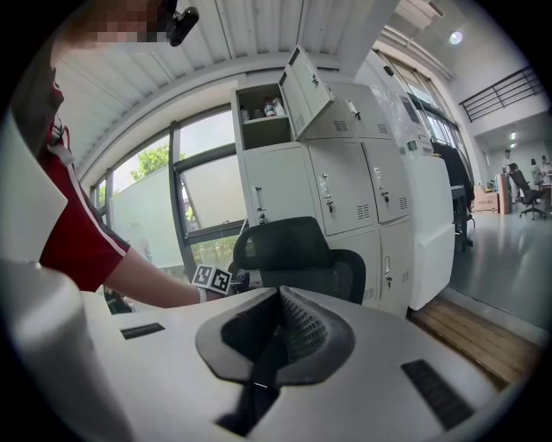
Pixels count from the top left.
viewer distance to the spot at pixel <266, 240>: 466 mm
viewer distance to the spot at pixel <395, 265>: 572 mm
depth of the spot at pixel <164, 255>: 1293 mm
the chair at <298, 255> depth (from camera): 414 mm
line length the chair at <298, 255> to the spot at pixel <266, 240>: 126 mm
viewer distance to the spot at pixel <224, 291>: 316 mm
